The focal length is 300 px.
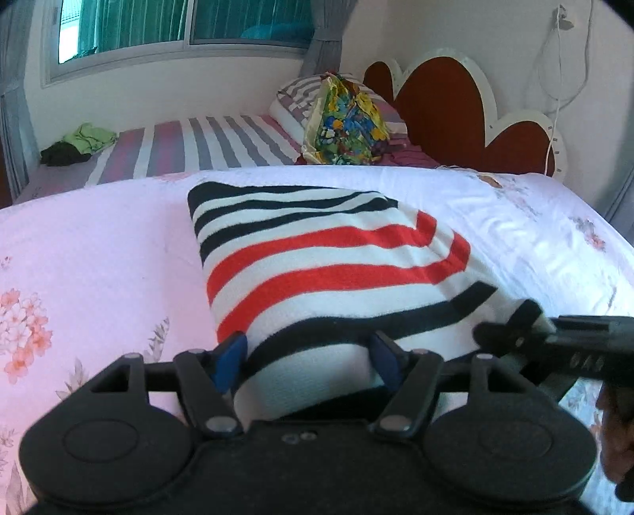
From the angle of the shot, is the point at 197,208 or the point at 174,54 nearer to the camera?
the point at 197,208

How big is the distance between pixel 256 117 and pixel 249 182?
1.569 metres

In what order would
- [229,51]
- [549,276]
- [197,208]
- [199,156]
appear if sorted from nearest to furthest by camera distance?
[197,208], [549,276], [199,156], [229,51]

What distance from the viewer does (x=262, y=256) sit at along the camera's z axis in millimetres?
164

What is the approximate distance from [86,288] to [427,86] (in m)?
1.733

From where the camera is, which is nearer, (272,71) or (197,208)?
(197,208)

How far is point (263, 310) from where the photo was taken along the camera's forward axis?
5.58 inches

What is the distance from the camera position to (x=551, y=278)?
301mm

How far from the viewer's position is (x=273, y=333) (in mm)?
125

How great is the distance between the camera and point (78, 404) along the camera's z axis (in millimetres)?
55

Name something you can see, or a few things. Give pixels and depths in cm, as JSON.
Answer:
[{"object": "striped sheet", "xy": [190, 147], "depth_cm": 116.7}, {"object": "striped pillow", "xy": [301, 95], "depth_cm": 136.1}]

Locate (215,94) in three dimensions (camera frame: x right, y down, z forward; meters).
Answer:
(-0.587, -1.069, 1.531)

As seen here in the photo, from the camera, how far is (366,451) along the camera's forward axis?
5.3 cm

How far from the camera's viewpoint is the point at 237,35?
1.430m

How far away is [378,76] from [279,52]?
2.201 ft

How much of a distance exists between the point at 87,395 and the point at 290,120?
1501 mm

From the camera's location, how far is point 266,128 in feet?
4.821

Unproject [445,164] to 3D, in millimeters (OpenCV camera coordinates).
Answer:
(682, -521, 1322)
